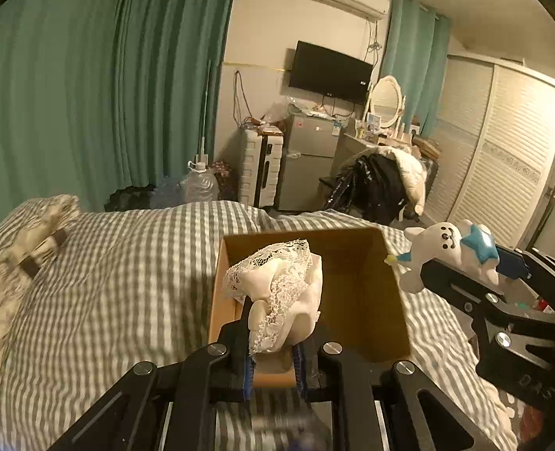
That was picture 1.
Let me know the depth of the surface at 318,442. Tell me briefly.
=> The surface at 318,442 sits 19.9 centimeters from the camera.
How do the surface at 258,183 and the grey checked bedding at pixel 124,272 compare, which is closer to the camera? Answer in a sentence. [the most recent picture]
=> When the surface at 258,183 and the grey checked bedding at pixel 124,272 are compared by distance to the camera, the closer is the grey checked bedding at pixel 124,272.
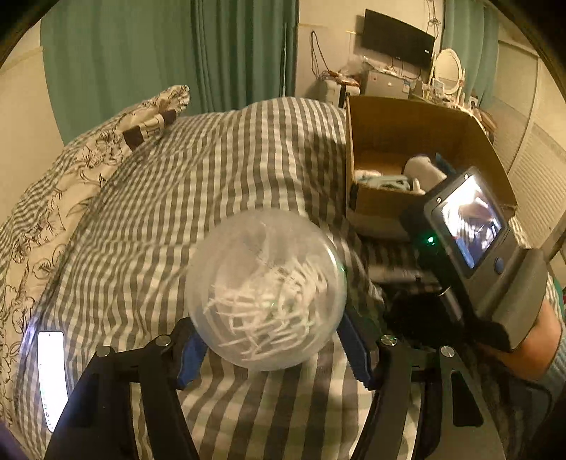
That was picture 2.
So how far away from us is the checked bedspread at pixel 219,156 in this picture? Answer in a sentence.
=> Measured from the camera, the checked bedspread at pixel 219,156 is 29.5 centimeters away.
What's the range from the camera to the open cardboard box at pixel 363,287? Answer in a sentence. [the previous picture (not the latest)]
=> The distance between the lens and the open cardboard box at pixel 363,287 is 34.9 centimeters.
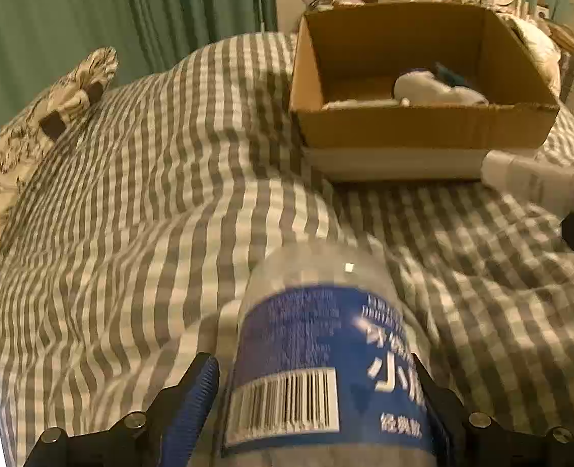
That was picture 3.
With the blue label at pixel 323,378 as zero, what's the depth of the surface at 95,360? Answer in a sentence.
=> The range offset of the surface at 95,360 beyond the blue label at pixel 323,378 is 9.6 centimeters.
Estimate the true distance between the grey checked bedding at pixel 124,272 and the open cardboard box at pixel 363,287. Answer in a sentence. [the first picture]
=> Measured in 3D, the distance from the grey checked bedding at pixel 124,272 to the open cardboard box at pixel 363,287 is 36.6 centimeters.
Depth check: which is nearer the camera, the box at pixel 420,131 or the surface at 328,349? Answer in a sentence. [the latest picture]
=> For the box at pixel 420,131 versus the surface at 328,349, closer to the camera is the surface at 328,349.
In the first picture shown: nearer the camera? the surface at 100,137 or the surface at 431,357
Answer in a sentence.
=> Between the surface at 100,137 and the surface at 431,357, the one closer to the camera is the surface at 431,357.
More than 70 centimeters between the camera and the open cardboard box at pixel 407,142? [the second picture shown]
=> no
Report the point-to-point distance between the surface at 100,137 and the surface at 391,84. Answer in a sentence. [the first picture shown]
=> The distance from the surface at 100,137 to the surface at 391,84 is 253.2 centimeters.
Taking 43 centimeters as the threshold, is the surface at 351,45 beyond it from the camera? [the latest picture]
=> no
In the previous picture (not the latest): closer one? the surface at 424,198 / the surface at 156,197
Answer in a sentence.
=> Depth-wise, of the surface at 424,198 and the surface at 156,197, the nearer is the surface at 424,198.
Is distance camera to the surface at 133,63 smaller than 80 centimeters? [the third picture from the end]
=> no
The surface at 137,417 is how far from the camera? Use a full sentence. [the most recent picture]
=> The camera's distance to the surface at 137,417 comes out to 6.8 centimeters.
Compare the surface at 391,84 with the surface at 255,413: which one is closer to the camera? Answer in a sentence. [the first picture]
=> Of the surface at 255,413 and the surface at 391,84, the one nearer the lens is the surface at 255,413.
